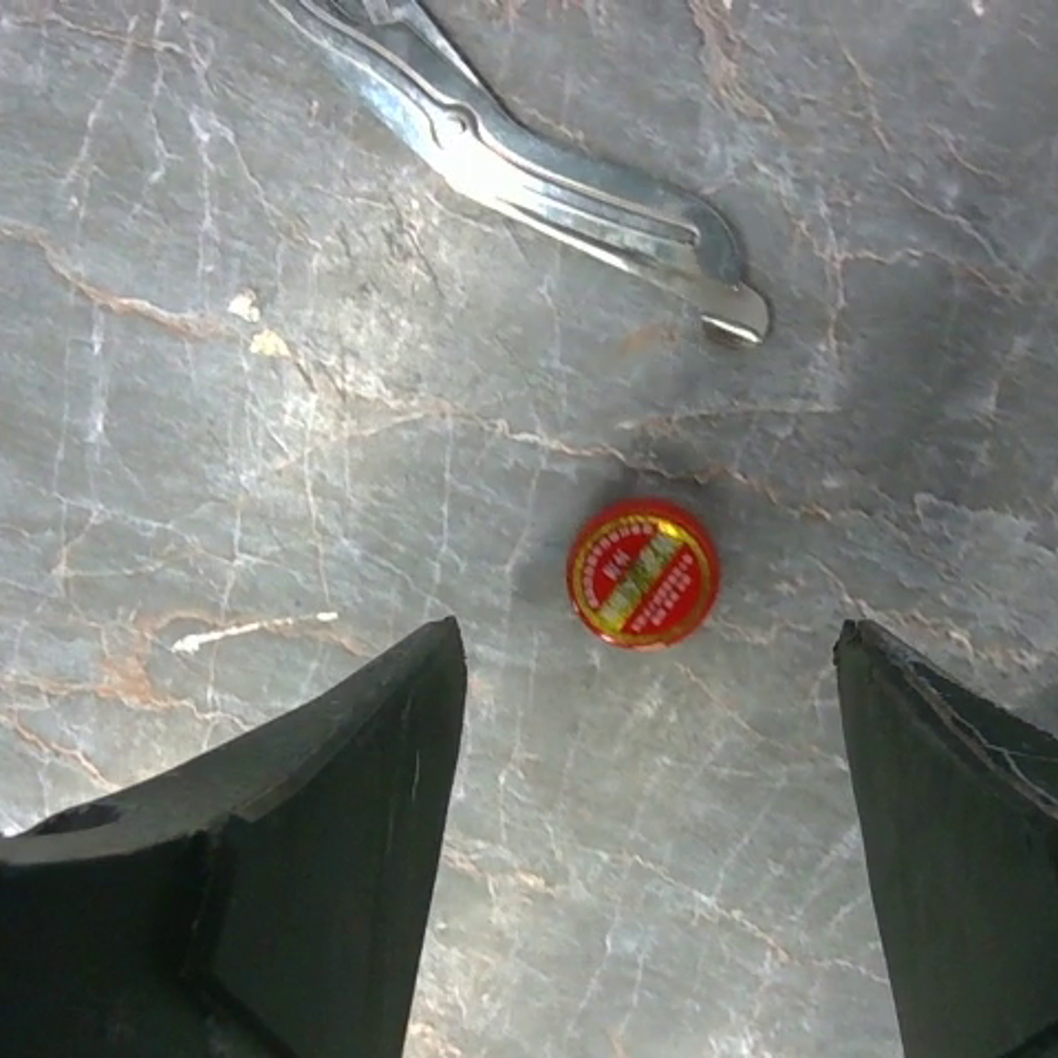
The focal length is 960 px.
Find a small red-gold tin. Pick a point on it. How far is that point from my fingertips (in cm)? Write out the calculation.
Where the fingertips would meet: pixel (648, 639), depth: about 15.0 cm
Small red-gold tin: pixel (640, 563), depth: about 15.9 cm
Ahead = object depth - fingertip depth = 15.9 - 15.0 = 0.9 cm
Right of the fingertips: about -0.1 cm
Down from the fingertips: about -1.2 cm
Distance = sqrt(ahead^2 + right^2 + down^2) = sqrt(0.9^2 + (-0.1)^2 + (-1.2)^2) = 1.5 cm
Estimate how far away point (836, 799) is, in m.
0.178
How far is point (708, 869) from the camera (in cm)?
18.5
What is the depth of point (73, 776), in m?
0.189
